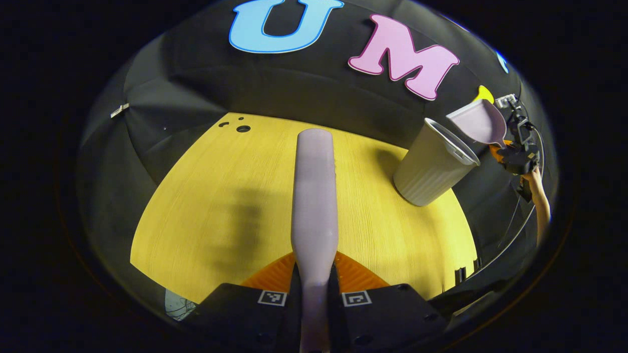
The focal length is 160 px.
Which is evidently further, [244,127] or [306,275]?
[244,127]

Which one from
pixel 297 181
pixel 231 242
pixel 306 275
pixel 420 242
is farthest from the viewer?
pixel 420 242

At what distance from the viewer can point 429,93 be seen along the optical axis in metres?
0.413

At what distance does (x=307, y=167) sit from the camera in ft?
0.403

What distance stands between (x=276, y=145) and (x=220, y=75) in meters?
0.416

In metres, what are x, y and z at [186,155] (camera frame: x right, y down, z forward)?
(-0.413, -0.080, 0.395)

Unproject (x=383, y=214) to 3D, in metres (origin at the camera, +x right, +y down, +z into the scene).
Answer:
(0.186, 0.114, 0.390)

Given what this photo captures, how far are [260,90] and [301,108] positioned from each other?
18.7 centimetres

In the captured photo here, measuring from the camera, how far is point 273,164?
17.44 inches

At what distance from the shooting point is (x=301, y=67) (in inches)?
16.48

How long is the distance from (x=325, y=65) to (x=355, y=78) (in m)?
0.116

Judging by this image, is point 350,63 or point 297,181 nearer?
point 297,181

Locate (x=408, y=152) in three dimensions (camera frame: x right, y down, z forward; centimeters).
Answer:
(29.4, -8.7, 43.4)

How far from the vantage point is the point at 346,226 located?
34.5 cm

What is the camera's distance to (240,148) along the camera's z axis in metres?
0.466

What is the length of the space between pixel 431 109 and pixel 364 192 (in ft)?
1.624

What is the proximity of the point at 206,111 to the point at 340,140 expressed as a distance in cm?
62.8

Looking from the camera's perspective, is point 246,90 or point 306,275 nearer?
point 306,275

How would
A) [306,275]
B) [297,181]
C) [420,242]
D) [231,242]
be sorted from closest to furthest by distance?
[306,275]
[297,181]
[231,242]
[420,242]

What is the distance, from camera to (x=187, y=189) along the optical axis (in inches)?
12.41

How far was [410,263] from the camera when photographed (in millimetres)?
283

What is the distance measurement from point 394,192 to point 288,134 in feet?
1.445

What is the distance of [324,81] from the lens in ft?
1.530
